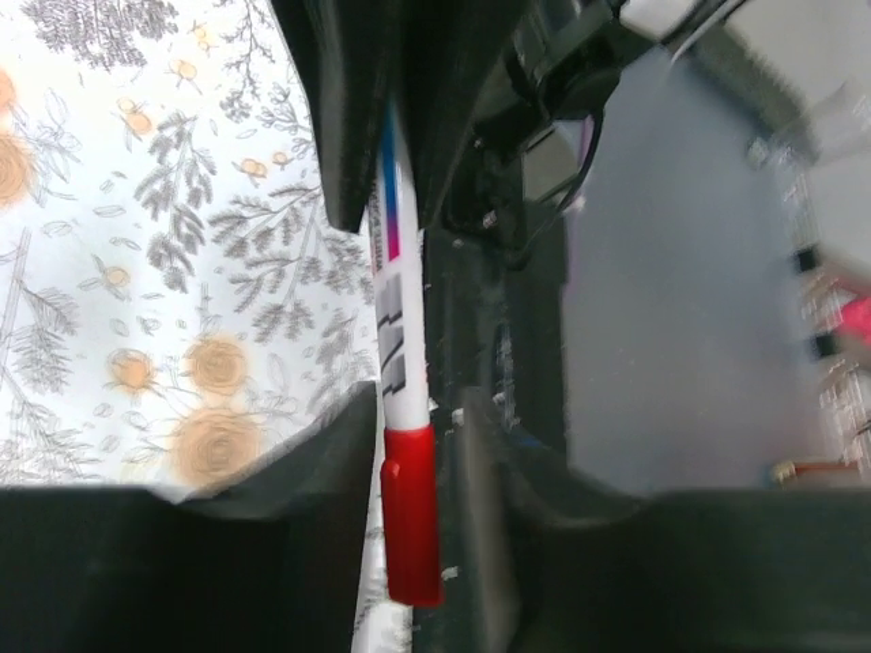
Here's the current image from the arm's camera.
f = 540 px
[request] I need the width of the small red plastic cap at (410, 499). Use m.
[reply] 0.011 m wide.
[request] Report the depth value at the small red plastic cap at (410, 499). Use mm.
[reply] Roughly 111 mm from the viewpoint.
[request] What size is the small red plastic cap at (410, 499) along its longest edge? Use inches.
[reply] It measures roughly 1.5 in.
